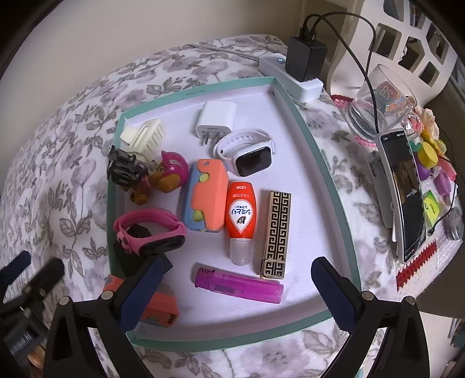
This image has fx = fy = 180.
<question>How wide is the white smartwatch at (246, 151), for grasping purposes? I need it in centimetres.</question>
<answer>5.4 cm</answer>
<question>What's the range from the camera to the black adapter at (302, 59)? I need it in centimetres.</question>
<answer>16.8 cm</answer>
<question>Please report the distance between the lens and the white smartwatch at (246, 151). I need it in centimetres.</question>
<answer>16.1 cm</answer>
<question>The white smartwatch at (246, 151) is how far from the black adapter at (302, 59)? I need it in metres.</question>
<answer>0.165 m</answer>
